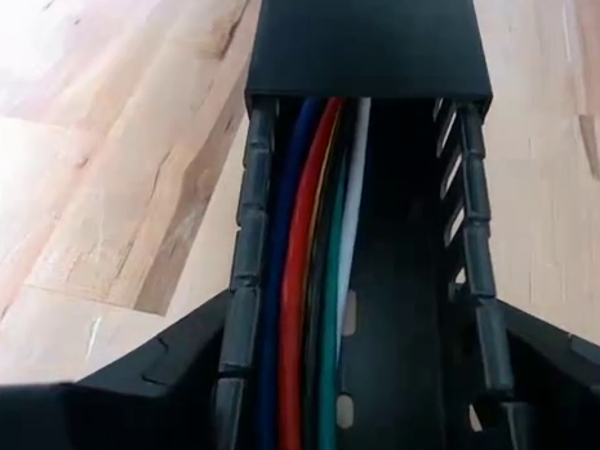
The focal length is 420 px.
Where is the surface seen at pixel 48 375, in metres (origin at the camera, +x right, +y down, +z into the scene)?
(-0.066, 0.040, 0.110)

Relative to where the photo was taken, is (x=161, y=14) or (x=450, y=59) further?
(x=161, y=14)

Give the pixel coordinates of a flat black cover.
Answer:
(368, 45)

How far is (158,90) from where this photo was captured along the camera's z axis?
0.539 ft

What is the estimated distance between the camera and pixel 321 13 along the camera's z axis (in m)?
0.097

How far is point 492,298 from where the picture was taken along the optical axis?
7.3 cm

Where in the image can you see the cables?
[306,277]

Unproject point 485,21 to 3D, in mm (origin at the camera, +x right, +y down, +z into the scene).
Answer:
(79, -86, 174)

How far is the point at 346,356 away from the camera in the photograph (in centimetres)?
10.0

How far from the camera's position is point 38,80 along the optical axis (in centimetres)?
16.9

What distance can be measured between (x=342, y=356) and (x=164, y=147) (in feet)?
0.318

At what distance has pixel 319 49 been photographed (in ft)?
0.301

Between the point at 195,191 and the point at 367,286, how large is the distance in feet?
0.218

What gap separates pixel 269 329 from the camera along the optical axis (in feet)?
0.265

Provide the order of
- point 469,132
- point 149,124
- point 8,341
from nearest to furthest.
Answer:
point 469,132
point 8,341
point 149,124

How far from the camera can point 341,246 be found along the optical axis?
8.9 cm

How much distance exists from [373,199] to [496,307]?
5.0 cm

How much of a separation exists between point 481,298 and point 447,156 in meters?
0.036

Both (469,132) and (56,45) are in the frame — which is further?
(56,45)
